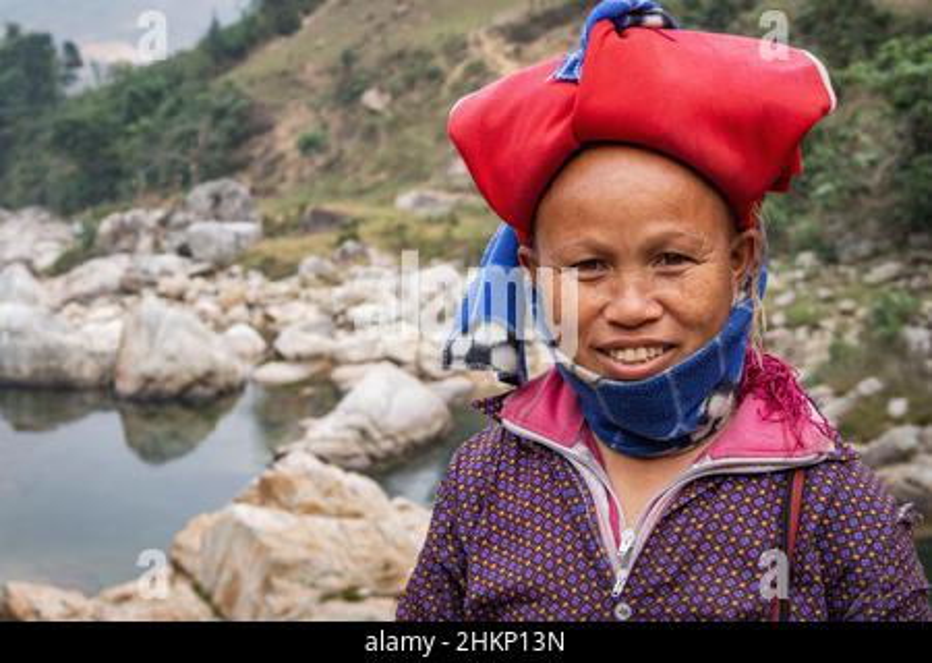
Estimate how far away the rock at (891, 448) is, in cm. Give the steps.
Edge pixels: (861, 454), (921, 436)
Physical size ≈ 30.5 cm
Size in the image = sqrt((921 - 861)^2 + (454 - 436)^2) = 63 px
Focal length ≈ 1110 px
Depth = focal length * physical size / size in the image = 1110 * 30.5 / 63 = 537.4 cm
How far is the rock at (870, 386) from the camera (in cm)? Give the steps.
Edge pixels: (858, 394), (881, 379)
Physical size ≈ 14.6 cm
Size in the image = sqrt((881 - 858)^2 + (394 - 379)^2) = 27 px
Depth = focal length * physical size / size in the image = 1110 * 14.6 / 27 = 600.2 cm
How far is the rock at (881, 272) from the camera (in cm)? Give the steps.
Edge pixels: (863, 279), (904, 265)
Physical size ≈ 31.8 cm
Size in the image = sqrt((904 - 863)^2 + (279 - 265)^2) = 43 px
Depth = focal length * physical size / size in the image = 1110 * 31.8 / 43 = 820.9 cm
